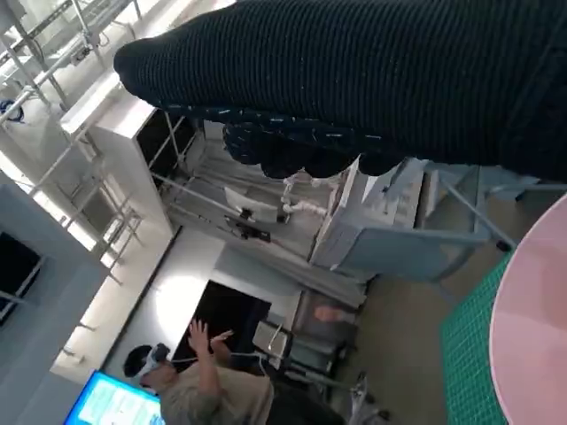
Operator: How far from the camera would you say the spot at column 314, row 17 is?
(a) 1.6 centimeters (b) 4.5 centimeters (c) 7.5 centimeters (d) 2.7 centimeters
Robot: c
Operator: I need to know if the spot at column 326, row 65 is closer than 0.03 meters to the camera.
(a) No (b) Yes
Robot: a
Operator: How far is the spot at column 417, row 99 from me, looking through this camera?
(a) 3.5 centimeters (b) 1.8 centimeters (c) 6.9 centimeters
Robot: c
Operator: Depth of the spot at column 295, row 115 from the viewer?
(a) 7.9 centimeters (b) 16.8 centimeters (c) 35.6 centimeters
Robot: a
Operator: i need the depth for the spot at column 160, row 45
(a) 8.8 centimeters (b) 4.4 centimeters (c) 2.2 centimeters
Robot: a
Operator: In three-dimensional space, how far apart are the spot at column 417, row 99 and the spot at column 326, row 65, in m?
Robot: 0.020 meters
